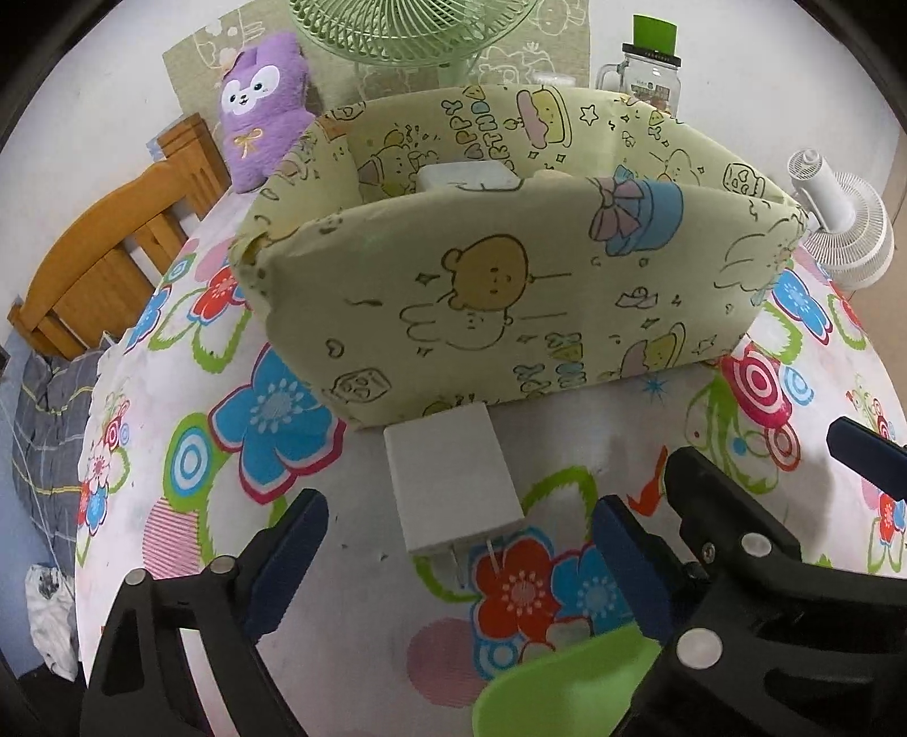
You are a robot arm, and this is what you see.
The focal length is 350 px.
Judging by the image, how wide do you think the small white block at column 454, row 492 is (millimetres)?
38 millimetres
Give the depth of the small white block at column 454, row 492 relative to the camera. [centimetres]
11.0 centimetres
